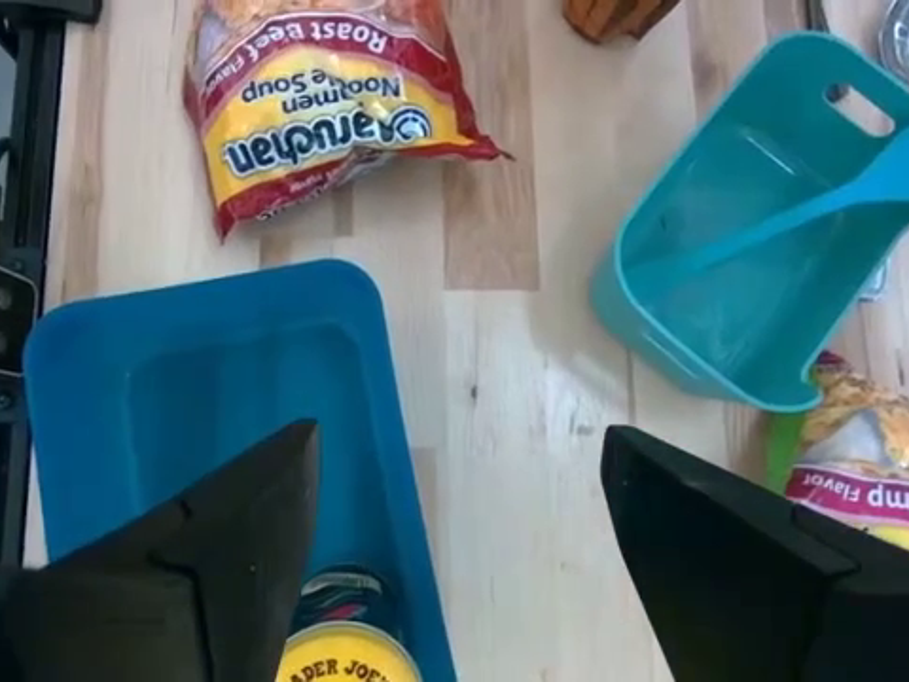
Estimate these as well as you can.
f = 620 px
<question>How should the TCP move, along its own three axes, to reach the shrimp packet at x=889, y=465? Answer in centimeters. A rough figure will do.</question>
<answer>right: 19 cm / down: 8 cm / forward: 12 cm</answer>
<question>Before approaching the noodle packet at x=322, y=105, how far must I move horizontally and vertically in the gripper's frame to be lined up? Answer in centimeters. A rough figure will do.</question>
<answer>left: 5 cm / up: 6 cm</answer>
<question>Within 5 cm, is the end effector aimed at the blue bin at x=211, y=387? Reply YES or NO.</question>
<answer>NO</answer>
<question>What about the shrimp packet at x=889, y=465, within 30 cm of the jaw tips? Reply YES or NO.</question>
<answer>YES</answer>
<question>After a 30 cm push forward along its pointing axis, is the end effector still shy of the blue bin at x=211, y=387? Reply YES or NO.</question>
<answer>NO</answer>
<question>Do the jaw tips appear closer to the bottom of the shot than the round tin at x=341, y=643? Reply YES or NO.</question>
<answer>NO</answer>
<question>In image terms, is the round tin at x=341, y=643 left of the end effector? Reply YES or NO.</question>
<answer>YES</answer>
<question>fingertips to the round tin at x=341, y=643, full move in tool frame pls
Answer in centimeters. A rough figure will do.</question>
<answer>left: 3 cm / down: 8 cm / forward: 3 cm</answer>
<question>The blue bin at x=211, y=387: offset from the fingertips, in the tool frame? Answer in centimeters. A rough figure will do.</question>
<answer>left: 10 cm / down: 6 cm / forward: 16 cm</answer>
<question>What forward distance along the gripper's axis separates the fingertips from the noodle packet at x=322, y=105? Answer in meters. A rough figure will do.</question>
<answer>approx. 0.17 m</answer>
